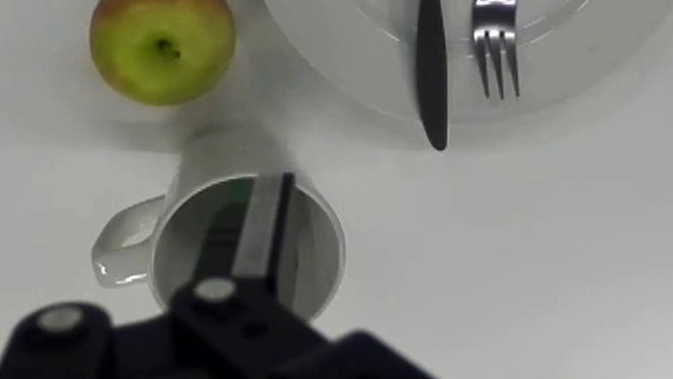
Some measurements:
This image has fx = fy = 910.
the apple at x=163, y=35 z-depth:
39.6 cm.
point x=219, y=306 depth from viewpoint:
11.8 cm.
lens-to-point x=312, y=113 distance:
49.0 cm.
